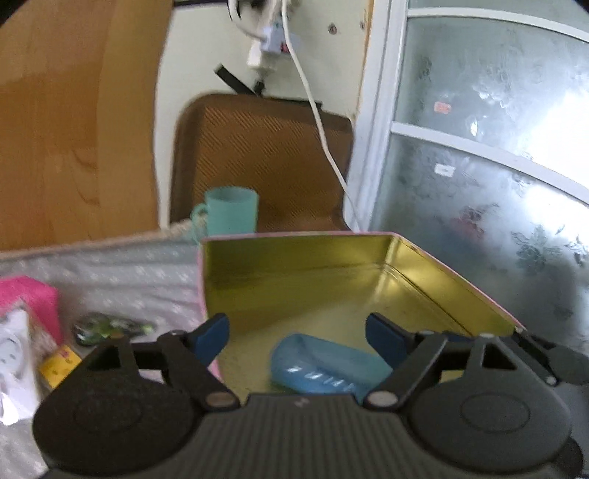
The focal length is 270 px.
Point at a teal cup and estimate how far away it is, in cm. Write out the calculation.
Position in the image: (228, 210)
Edges: (190, 217), (257, 206)
Size in pixels = √((257 - 190)² + (217 - 206)²) = 68 px
Physical size ≈ 10.2 cm
Depth = focal length × physical size / size in pixels = 270 × 10.2 / 68 = 40.5 cm
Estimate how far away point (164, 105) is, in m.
0.32
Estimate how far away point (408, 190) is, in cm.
49.8
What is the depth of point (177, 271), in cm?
35.9
